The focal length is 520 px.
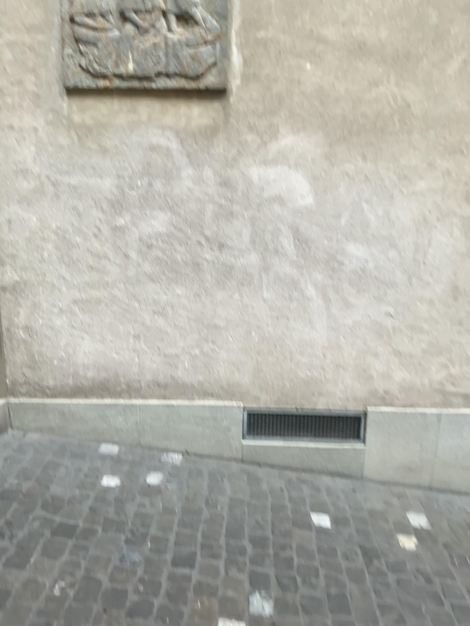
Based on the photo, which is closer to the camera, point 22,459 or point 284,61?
point 284,61

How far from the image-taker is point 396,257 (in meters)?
2.61

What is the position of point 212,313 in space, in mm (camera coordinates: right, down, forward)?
(-110, 36, 2715)

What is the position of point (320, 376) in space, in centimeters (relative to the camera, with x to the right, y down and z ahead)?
(46, 38, 276)

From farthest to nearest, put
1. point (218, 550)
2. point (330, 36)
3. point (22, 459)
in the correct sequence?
1. point (22, 459)
2. point (330, 36)
3. point (218, 550)

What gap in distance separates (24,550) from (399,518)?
181cm

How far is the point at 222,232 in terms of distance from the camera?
103 inches

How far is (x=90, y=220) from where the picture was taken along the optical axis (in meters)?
2.64

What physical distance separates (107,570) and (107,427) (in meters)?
0.91

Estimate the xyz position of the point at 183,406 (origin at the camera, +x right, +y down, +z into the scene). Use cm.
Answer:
(-27, 54, 283)

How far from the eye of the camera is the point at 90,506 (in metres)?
2.43

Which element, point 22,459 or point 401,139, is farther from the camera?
point 22,459

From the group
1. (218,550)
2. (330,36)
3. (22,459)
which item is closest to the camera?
(218,550)

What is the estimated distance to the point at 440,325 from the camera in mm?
2674

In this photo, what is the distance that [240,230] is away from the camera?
262 centimetres

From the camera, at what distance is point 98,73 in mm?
2461

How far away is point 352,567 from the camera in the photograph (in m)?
2.30

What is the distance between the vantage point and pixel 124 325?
275cm

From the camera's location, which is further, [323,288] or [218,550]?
[323,288]

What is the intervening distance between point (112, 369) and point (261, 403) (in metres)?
0.83

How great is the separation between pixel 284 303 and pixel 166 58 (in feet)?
4.28

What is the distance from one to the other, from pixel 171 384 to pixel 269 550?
97cm

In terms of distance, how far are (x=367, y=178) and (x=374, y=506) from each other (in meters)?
1.71
